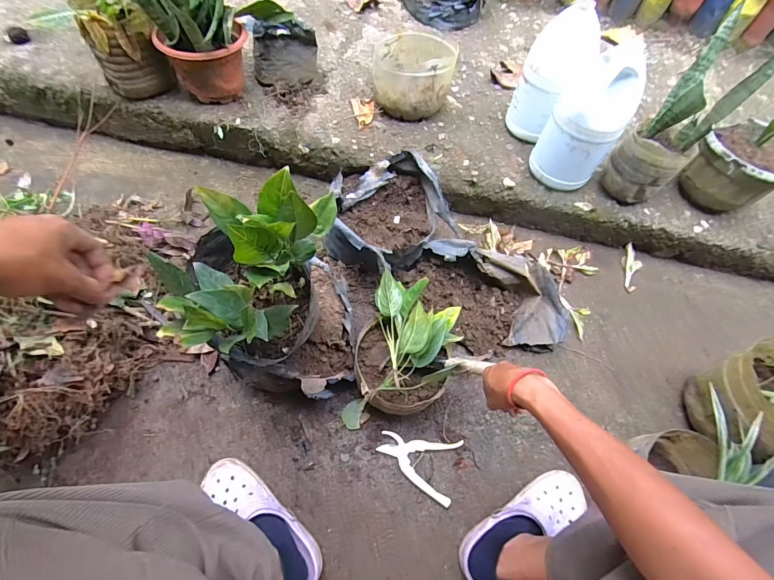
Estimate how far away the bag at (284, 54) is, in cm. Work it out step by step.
Edge pixels: (288, 21), (288, 90)
Physical span across the line of sight ≈ 18.4 cm
Span in pixels = 90 − 21 = 69 px
Focal length ≈ 370 px
Distance = focal length × physical span ÷ span in pixels = 370 × 18.4 ÷ 69 = 98.7 cm
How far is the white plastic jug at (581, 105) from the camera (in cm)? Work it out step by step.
Edge pixels: (640, 35), (546, 187)
Physical span across the line of sight ≈ 39.8 cm
Span in pixels = √((640 − 546)² + (187 − 35)²) = 179 px
Distance = focal length × physical span ÷ span in pixels = 370 × 39.8 ÷ 179 = 82.3 cm
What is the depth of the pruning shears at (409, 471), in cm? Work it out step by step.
Edge pixels: (381, 431), (460, 447)
Physical span across the line of sight ≈ 15.3 cm
Span in pixels = √((460 − 381)² + (447 − 431)²) = 81 px
Distance = focal length × physical span ÷ span in pixels = 370 × 15.3 ÷ 81 = 69.9 cm
